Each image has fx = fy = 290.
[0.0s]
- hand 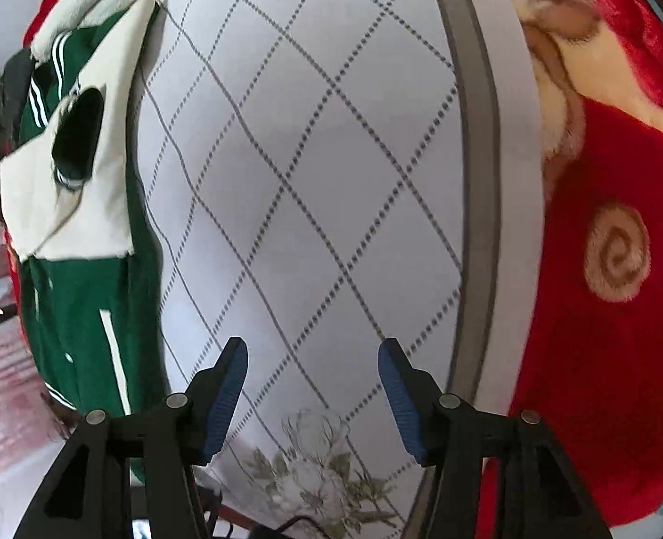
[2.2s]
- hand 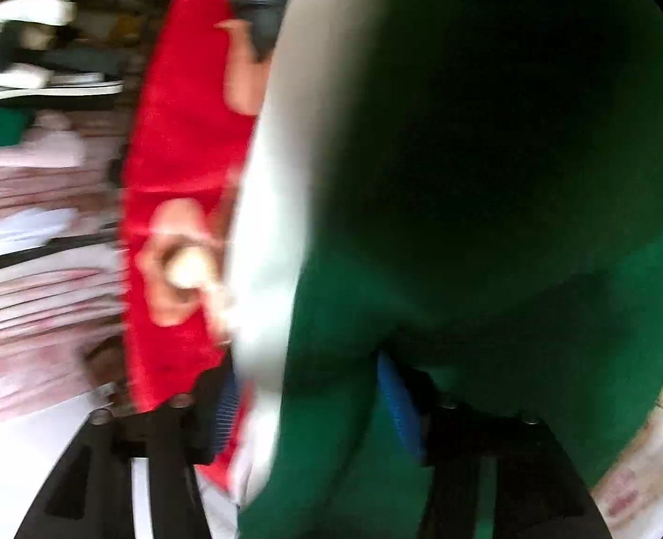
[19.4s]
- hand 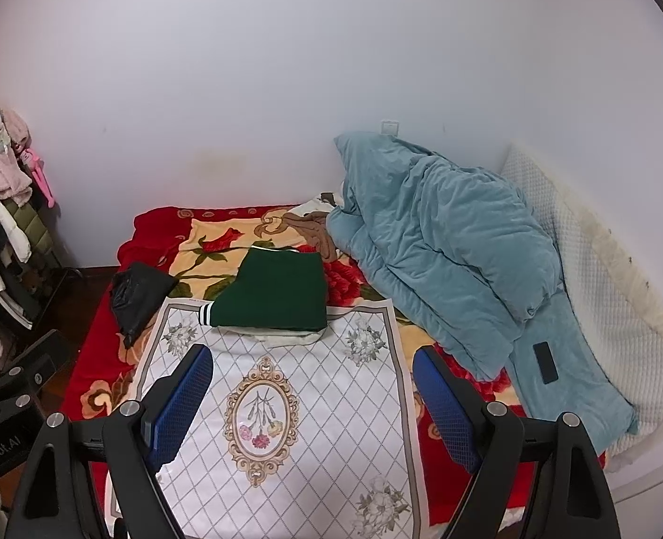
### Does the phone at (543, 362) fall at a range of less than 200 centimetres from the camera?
Yep

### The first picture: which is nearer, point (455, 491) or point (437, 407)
Point (455, 491)

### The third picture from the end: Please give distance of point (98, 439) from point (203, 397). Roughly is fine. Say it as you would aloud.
Three centimetres

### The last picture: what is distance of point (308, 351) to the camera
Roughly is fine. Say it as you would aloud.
One hundred one centimetres

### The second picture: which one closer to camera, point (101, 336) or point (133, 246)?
Point (133, 246)

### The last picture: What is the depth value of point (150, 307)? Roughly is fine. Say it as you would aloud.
One hundred five centimetres

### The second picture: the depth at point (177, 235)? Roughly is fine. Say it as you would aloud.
Thirty centimetres

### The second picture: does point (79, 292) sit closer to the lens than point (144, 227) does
Nope

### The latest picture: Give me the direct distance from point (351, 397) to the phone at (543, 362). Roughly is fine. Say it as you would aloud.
Seventy-nine centimetres

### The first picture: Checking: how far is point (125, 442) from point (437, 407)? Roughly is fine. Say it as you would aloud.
Eight centimetres

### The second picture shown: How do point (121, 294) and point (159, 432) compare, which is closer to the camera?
Point (159, 432)

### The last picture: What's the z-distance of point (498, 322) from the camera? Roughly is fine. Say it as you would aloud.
Ninety-three centimetres

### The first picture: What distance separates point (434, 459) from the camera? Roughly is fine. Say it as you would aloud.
Six centimetres

